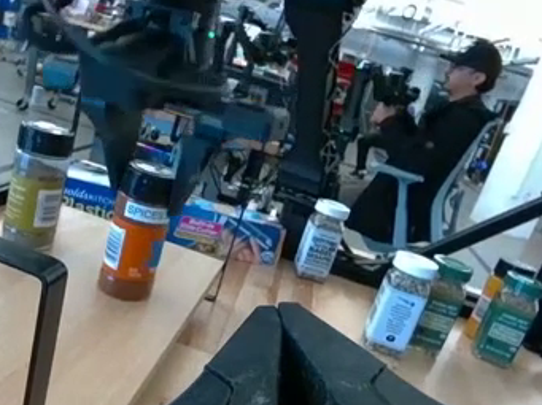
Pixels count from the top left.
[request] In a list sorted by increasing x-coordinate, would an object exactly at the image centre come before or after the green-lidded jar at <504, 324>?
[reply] Before.
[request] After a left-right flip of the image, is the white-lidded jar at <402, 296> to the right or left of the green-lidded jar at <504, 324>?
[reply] Right.
